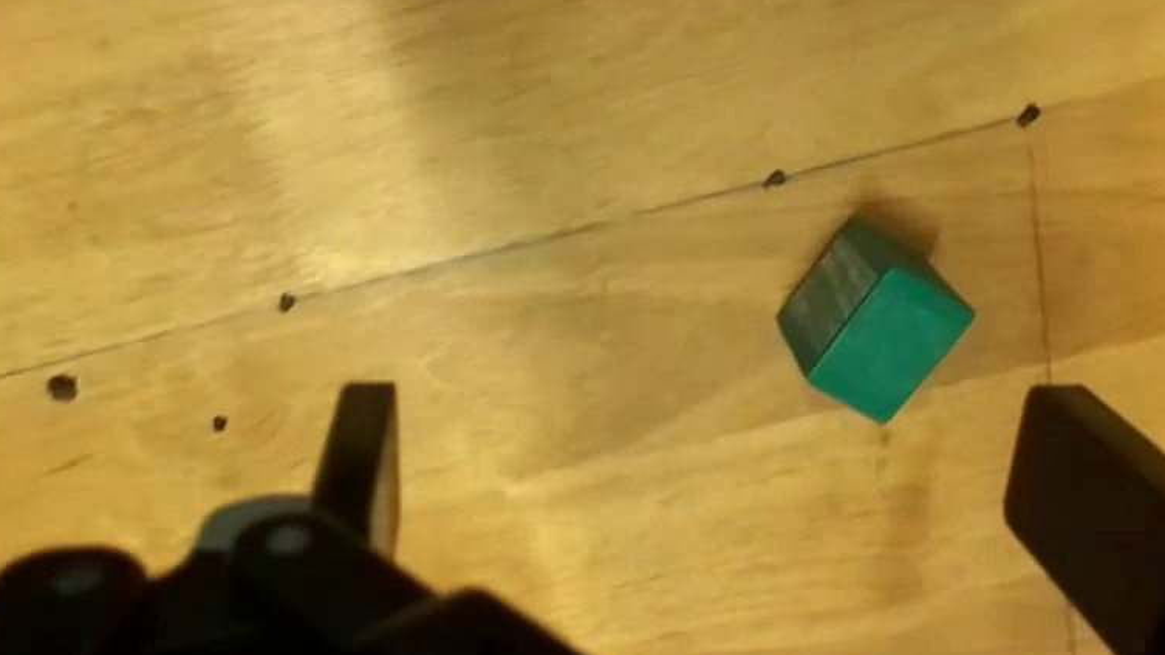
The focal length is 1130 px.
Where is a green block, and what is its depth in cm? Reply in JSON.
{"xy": [876, 318], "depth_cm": 30.3}
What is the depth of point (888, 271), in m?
0.297
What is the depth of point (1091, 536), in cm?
14.1
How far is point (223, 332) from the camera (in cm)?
35.5
